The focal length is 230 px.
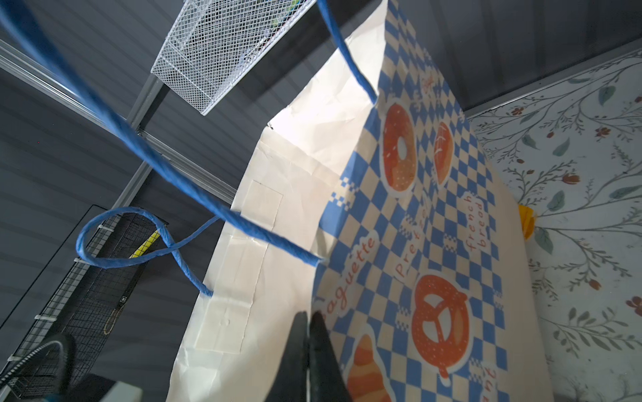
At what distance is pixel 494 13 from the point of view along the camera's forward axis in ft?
1.14

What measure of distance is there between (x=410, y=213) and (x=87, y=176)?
853 millimetres

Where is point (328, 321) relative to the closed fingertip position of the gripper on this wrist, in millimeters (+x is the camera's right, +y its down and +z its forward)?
(9, -2, -2)

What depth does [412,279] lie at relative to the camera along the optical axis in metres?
0.13

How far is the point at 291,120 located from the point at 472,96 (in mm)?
428

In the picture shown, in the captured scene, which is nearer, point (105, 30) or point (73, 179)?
point (105, 30)

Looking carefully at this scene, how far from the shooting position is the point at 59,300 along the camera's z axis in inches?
21.19

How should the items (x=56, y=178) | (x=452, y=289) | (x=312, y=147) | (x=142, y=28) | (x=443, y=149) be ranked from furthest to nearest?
(x=56, y=178) > (x=142, y=28) > (x=312, y=147) > (x=443, y=149) > (x=452, y=289)

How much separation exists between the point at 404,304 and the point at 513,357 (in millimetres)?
134

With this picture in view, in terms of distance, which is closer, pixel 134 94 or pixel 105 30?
pixel 105 30

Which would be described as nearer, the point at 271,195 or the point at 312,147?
the point at 312,147

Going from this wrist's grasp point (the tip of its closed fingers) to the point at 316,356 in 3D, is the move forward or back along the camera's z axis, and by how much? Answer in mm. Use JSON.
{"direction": "back", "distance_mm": 26}

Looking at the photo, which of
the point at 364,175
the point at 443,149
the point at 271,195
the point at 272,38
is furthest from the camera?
the point at 272,38

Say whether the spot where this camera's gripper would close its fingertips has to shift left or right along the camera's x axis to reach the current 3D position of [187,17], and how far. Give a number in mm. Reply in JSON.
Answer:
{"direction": "left", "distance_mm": 201}

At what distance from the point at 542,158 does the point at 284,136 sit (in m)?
0.39

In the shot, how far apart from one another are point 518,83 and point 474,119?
9.4cm

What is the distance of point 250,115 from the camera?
60.3 cm

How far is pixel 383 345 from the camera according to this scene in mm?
112

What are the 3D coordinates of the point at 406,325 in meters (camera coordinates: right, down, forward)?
(0.054, 0.067, 0.124)

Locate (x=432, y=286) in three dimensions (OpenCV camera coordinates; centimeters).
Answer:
(7.9, 5.5, 14.4)

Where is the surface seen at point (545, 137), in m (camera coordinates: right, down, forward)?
(0.366, -0.084, 0.347)

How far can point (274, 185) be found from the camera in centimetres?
27.7

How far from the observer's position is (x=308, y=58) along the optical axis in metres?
0.45

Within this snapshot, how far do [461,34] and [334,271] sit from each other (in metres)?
0.47

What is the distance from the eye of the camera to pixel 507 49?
38.3cm

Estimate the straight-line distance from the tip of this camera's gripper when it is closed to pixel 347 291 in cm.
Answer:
2.2

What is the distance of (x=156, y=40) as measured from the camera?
0.48 m
